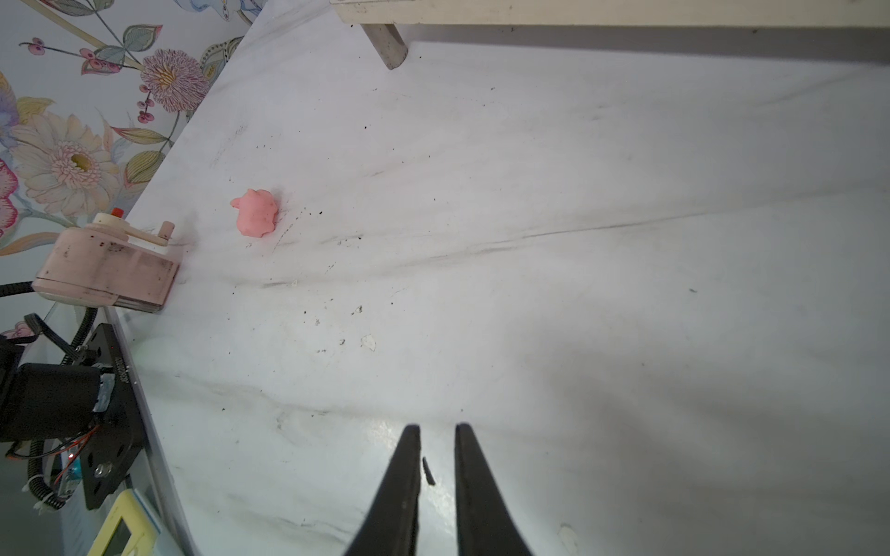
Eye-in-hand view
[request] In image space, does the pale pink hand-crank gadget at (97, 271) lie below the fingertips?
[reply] no
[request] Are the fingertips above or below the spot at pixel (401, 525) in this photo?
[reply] above
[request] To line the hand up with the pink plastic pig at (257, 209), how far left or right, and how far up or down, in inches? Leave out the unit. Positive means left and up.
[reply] [+6.1, +0.0]
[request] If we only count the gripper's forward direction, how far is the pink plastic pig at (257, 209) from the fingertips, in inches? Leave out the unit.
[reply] 8.4
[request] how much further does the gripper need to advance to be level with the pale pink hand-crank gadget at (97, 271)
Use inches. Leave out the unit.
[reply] 7.9
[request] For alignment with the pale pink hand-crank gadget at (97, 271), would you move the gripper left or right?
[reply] left
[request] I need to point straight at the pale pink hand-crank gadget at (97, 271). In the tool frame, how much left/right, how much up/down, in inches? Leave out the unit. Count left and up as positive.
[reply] [+12.4, -2.1]
